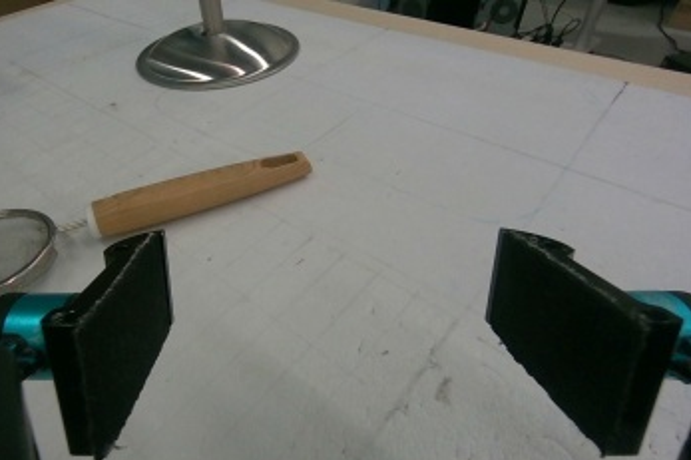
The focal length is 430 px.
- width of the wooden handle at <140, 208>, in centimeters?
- 2.0 centimeters
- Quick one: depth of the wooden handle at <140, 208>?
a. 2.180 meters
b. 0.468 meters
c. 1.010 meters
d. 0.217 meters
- d
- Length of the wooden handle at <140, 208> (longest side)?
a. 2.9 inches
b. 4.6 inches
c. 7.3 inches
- b
